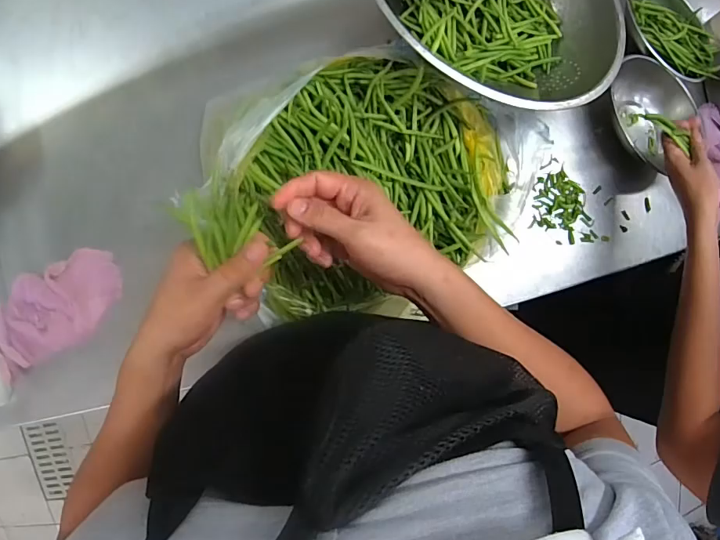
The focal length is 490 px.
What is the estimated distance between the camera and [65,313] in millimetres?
567

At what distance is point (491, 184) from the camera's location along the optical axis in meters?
0.57

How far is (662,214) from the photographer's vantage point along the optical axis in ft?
2.05

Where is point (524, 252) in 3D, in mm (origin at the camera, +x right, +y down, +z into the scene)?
(219, -26, 611)

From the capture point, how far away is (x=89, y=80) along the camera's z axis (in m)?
0.60

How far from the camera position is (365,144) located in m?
0.55

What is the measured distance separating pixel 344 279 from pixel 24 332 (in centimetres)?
44.6

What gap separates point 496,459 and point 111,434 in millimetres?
325

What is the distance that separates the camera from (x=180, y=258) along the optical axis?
380 millimetres

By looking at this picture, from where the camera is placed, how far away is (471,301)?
39.6cm

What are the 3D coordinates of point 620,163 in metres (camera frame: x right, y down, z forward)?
(0.390, -0.158, 0.621)

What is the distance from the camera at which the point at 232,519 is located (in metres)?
0.21

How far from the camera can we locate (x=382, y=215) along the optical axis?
1.255 ft

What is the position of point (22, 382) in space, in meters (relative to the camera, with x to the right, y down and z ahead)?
(-0.499, 0.164, 0.579)

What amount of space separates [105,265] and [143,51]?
1.064ft
